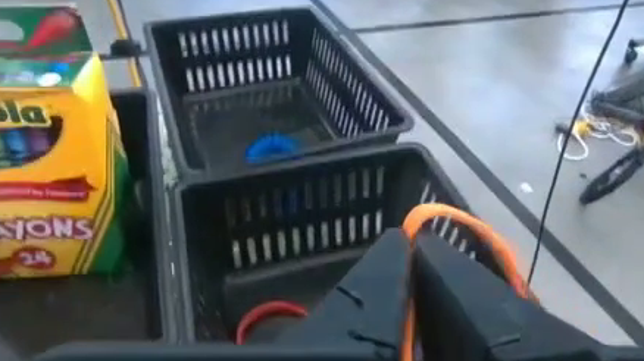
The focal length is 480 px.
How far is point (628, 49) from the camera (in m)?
2.858
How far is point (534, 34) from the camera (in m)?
3.130
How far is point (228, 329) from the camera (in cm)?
19.8
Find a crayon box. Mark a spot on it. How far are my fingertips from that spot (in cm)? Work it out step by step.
Where the fingertips would meet: pixel (417, 247), depth ≈ 10.9 cm
Crayon box: pixel (19, 191), depth ≈ 17.5 cm
Forward = object depth - fingertip depth = 17.5 - 10.9 = 6.6 cm
Right of the fingertips ≈ -14.1 cm
Down from the fingertips ≈ -0.9 cm
Total distance = √(forward² + right² + down²) = √(6.6² + (-14.1)² + (-0.9)²) = 15.6 cm
